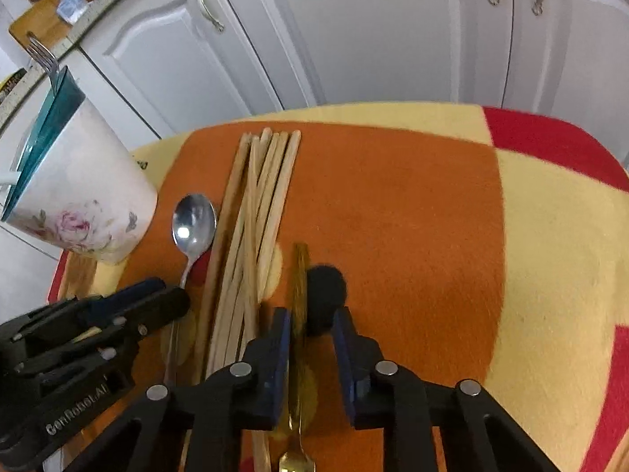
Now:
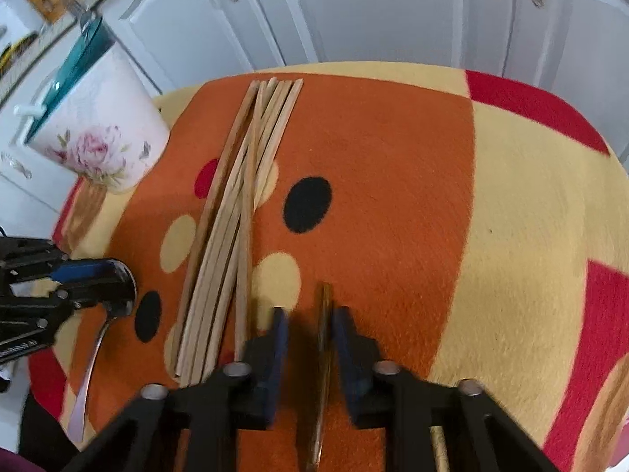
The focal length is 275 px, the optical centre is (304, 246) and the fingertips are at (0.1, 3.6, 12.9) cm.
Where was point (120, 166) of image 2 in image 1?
[107, 242]
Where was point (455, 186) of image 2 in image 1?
[485, 266]
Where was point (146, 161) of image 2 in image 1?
[134, 233]
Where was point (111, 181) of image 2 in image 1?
[99, 255]
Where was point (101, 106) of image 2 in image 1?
[75, 178]
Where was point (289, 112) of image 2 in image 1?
[288, 175]
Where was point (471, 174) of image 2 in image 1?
[502, 248]
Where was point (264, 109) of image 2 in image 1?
[259, 174]
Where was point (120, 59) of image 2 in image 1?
[91, 119]
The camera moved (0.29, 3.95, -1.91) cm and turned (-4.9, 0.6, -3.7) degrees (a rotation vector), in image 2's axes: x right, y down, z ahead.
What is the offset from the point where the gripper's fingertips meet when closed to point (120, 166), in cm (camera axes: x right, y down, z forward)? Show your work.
Same point in image 1: (107, 242)
Lens distortion: too large to triangulate
Estimated depth ≈ 19.1 cm
Right of the camera ≈ -15.8 cm
Down from the camera ≈ -6.8 cm
Offset = (right, down, depth) - fingertips = (-15.8, -6.8, 19.1) - (0.1, 3.6, 12.9) = (-15.9, -10.4, 6.2) cm
Between the fingers? no
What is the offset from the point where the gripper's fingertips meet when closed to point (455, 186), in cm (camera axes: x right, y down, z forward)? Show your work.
Same point in image 1: (485, 266)
Lens distortion: too large to triangulate
Estimated depth ≈ 13.3 cm
Right of the camera ≈ 8.4 cm
Down from the camera ≈ -3.3 cm
Offset = (right, down, depth) - fingertips = (8.4, -3.3, 13.3) - (0.1, 3.6, 12.9) = (8.3, -6.9, 0.4) cm
Between the fingers? no
